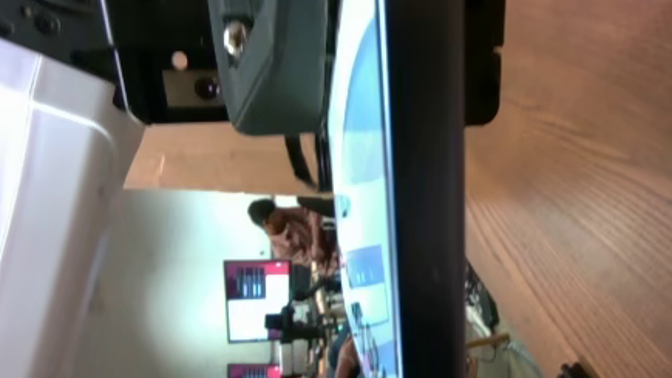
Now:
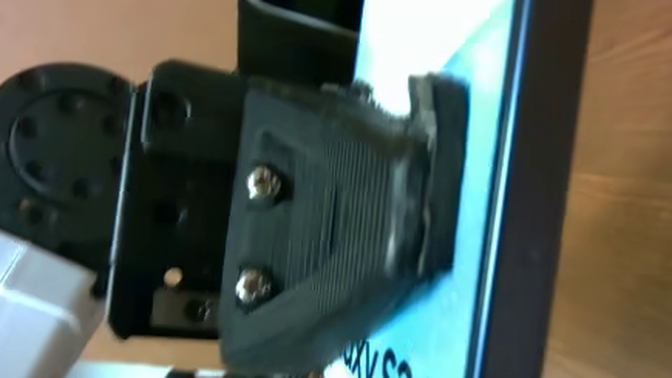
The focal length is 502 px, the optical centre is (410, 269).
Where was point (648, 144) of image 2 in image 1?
out of view
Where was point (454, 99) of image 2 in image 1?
moved
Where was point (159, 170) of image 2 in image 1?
out of view
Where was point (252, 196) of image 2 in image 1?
out of view
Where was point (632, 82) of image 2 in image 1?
out of view
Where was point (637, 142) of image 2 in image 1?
out of view
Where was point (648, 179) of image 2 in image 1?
out of view
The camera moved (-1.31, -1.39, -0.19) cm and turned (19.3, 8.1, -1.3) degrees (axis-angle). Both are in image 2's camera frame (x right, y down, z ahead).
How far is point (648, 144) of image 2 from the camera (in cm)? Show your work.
In image 1: out of view, so can't triangulate
Estimated depth ≈ 40.1 cm
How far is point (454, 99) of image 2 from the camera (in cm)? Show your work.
In image 1: it moved, so can't triangulate
Estimated depth ≈ 6.6 cm
